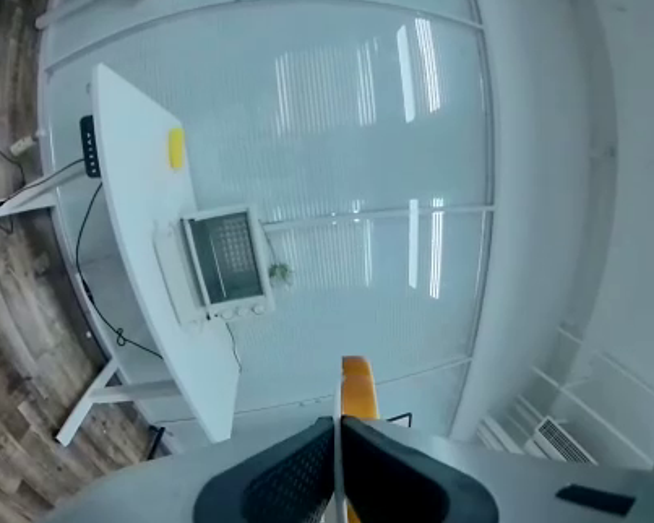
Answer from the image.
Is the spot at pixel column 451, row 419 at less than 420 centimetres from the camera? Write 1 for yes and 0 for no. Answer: 1
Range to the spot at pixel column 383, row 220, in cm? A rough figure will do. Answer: Approx. 124 centimetres.
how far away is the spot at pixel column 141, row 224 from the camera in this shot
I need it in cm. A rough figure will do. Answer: Approx. 54 centimetres.
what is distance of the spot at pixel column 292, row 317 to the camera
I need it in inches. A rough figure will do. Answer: Approx. 50 inches.
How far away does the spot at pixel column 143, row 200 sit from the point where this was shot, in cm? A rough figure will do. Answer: Approx. 57 centimetres.
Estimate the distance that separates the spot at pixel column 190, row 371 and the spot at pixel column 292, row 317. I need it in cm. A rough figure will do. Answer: Approx. 68 centimetres.
